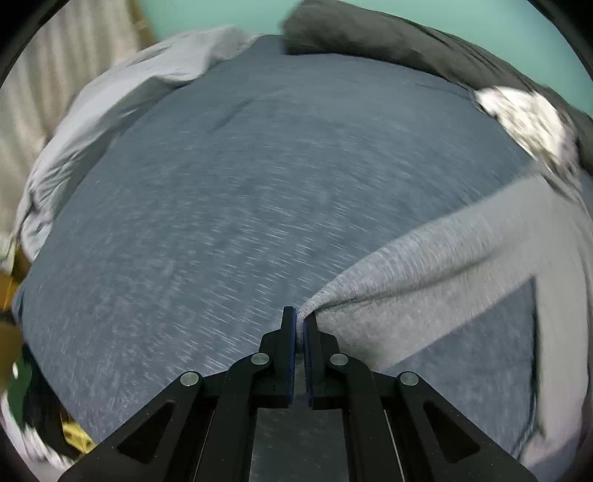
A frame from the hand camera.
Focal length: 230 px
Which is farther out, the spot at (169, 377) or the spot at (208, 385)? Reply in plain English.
Of the spot at (169, 377) and the spot at (208, 385), the more remote from the camera is the spot at (169, 377).
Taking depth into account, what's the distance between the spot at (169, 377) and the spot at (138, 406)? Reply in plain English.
The real-world distance between the spot at (169, 377) and the spot at (138, 406) is approximately 61 mm.
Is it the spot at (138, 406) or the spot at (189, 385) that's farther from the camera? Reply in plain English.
Of the spot at (138, 406) and the spot at (189, 385), the one sitting further away is the spot at (138, 406).
